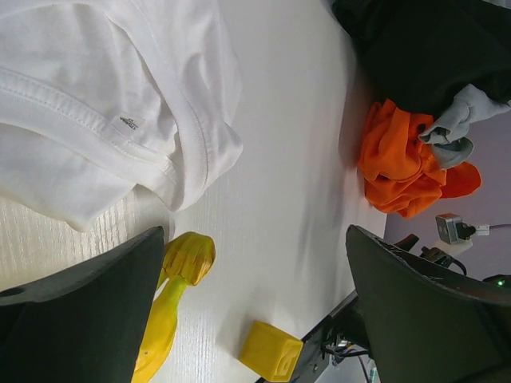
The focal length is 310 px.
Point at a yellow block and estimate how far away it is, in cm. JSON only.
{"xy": [270, 351], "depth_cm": 38.7}
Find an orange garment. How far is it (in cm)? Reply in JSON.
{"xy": [405, 177], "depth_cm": 54.3}
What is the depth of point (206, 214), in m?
0.311
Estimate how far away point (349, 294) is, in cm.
70.7
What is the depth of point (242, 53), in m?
0.308
